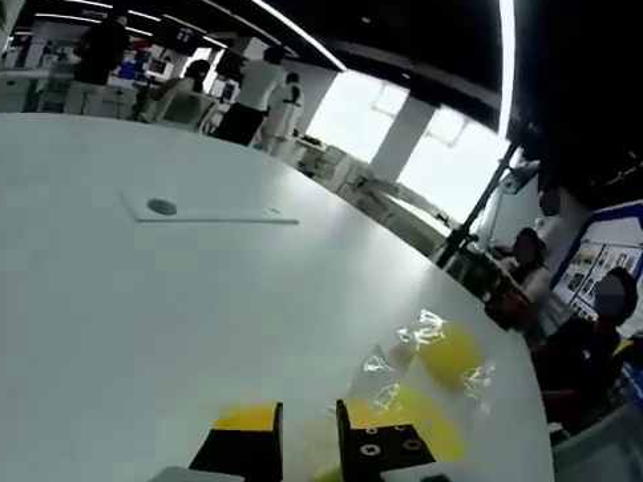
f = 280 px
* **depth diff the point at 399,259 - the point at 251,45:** -457.6cm.
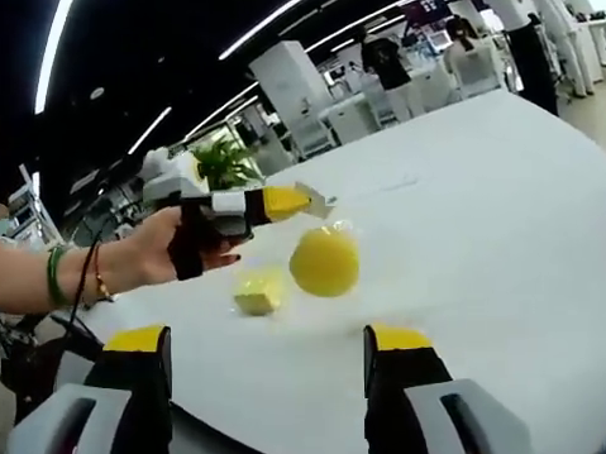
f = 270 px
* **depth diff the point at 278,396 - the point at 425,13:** -191.1cm.
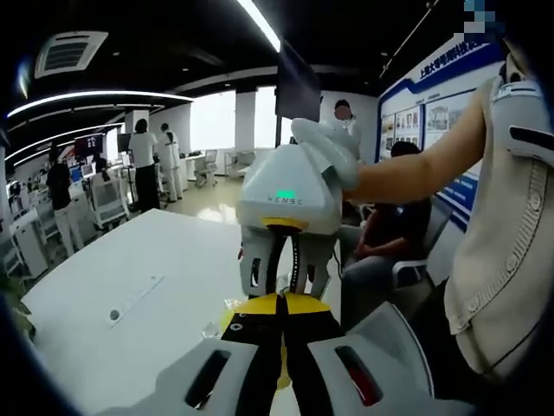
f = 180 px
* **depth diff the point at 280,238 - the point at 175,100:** -433.5cm.
